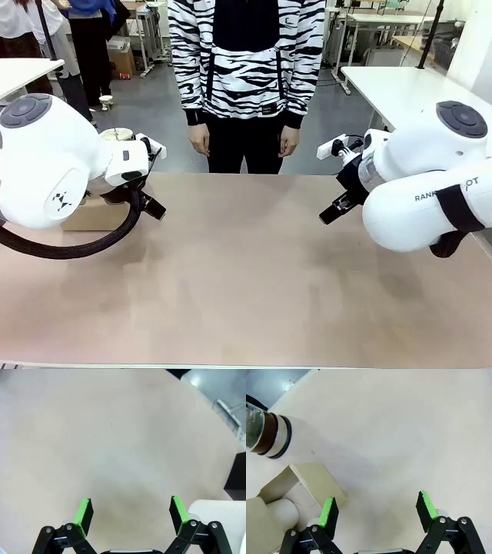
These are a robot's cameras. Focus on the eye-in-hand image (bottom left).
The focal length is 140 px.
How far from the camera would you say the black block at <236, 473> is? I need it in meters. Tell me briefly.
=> Measured from the camera, the black block at <236, 473> is 0.261 meters away.
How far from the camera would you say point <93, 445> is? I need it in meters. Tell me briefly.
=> Measured from the camera, point <93, 445> is 0.251 meters away.
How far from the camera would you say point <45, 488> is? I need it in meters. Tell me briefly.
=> Measured from the camera, point <45, 488> is 0.233 meters away.
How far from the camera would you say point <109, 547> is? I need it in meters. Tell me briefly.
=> Measured from the camera, point <109, 547> is 0.237 meters away.
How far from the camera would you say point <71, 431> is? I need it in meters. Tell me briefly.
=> Measured from the camera, point <71, 431> is 0.248 meters away.
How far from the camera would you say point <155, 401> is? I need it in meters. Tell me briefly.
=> Measured from the camera, point <155, 401> is 0.275 meters away.
